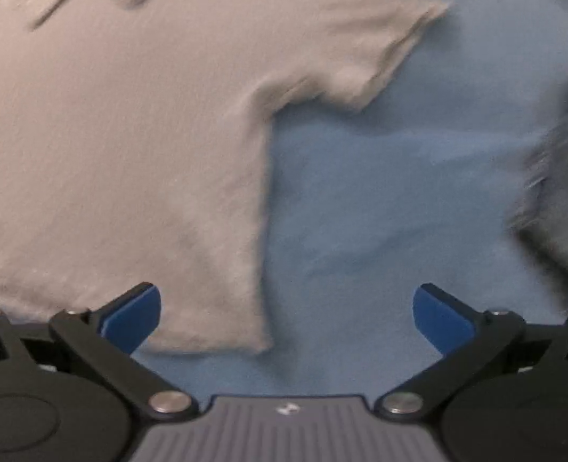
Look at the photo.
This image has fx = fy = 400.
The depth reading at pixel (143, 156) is 27.3 cm.
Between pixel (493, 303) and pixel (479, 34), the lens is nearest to pixel (493, 303).
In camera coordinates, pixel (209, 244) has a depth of 25.5 cm.
